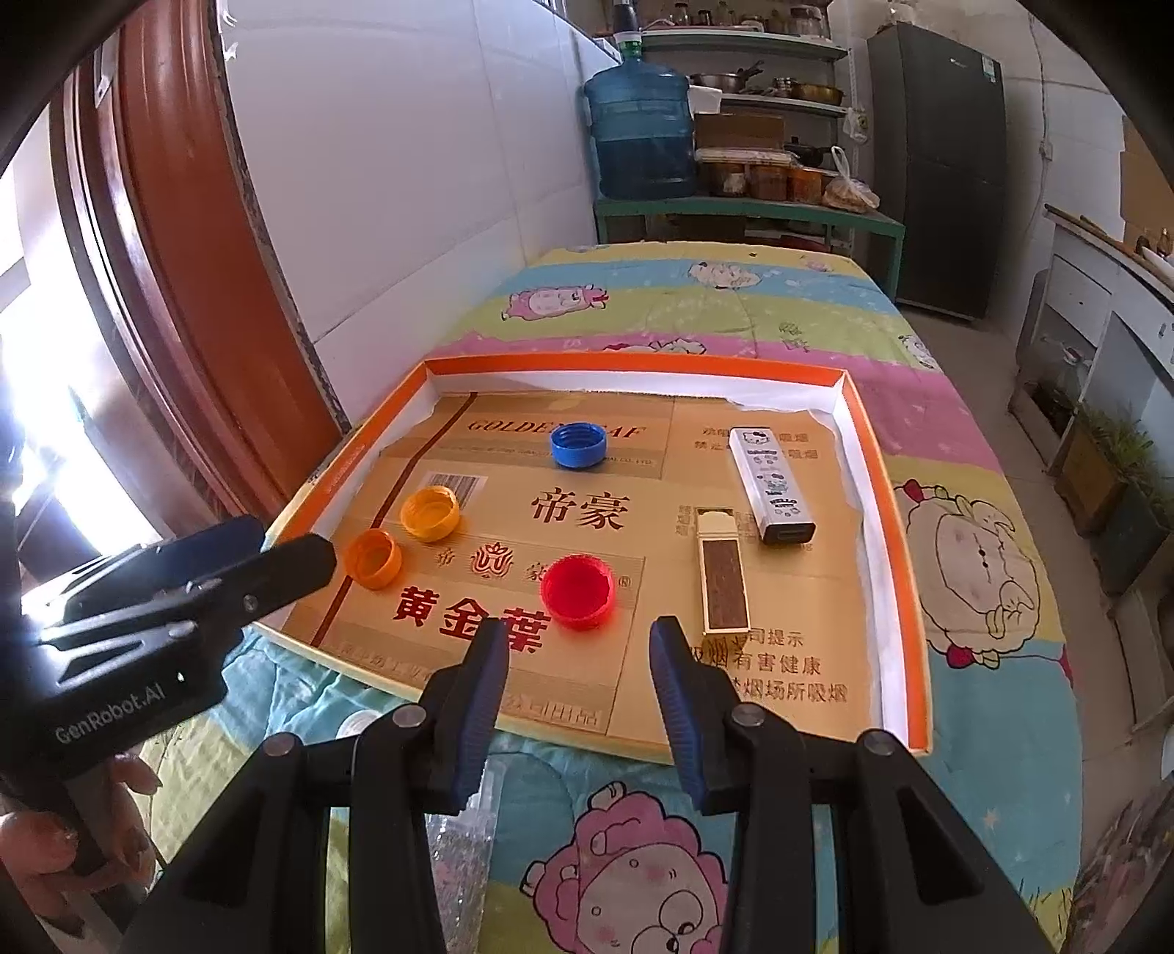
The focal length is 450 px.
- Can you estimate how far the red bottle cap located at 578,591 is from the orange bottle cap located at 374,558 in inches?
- It's about 4.3 in.
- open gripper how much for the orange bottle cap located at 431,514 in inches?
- Best guess: 1.2 in.
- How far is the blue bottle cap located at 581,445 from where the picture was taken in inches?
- Approximately 9.7 in.
